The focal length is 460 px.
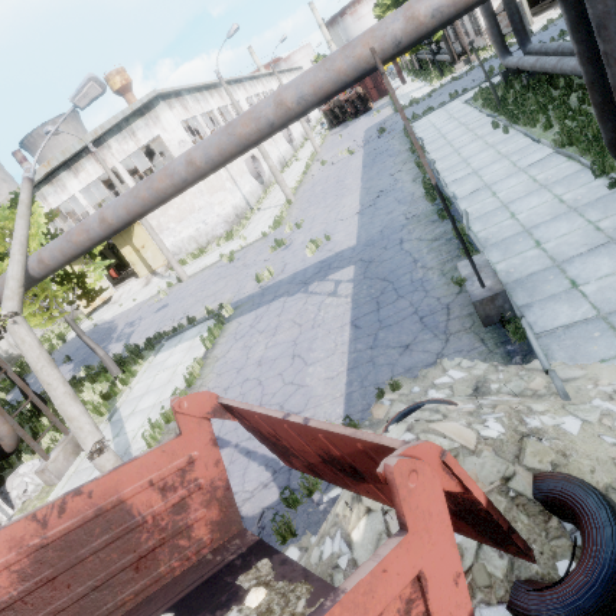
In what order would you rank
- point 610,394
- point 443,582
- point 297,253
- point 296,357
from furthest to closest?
point 297,253 > point 296,357 > point 610,394 > point 443,582

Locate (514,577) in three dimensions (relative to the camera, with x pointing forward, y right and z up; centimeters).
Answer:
(450, 188, -248)

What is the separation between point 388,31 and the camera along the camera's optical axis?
6673 mm

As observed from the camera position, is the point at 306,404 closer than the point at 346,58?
No

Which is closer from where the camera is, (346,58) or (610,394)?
(610,394)

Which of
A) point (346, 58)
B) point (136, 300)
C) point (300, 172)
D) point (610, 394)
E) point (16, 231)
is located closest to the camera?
point (610, 394)

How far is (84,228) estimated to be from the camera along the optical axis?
877 centimetres

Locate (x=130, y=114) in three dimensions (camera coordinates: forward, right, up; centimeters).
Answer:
(2883, -1160, 1260)

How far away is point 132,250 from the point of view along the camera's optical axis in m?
33.5

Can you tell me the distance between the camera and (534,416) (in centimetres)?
578

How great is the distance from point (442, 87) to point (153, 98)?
22469 mm

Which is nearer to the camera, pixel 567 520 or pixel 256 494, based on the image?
pixel 567 520

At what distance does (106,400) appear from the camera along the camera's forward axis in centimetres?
1609

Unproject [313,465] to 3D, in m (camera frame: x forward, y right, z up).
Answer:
(5.05, 0.04, -1.69)

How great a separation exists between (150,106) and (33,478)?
77.2 ft

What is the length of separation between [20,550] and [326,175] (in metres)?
29.8

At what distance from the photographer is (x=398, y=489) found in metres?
2.63

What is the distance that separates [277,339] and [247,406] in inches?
325

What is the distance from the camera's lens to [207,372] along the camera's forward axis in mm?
13638

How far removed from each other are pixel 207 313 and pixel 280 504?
1139cm

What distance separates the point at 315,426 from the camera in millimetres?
3908

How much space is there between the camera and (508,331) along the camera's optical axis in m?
8.30

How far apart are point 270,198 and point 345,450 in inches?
1337
